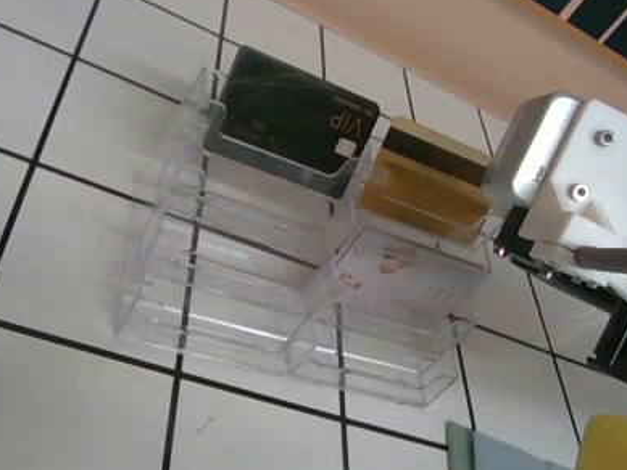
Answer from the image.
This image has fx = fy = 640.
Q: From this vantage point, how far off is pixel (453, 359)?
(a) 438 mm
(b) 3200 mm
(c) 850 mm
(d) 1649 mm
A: (a) 438 mm
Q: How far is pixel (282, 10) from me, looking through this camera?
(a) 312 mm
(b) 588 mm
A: (b) 588 mm
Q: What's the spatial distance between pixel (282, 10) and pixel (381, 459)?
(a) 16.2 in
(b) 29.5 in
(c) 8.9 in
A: (a) 16.2 in
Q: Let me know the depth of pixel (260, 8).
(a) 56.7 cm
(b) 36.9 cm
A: (a) 56.7 cm
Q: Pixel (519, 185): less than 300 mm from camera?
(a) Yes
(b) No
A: (a) Yes
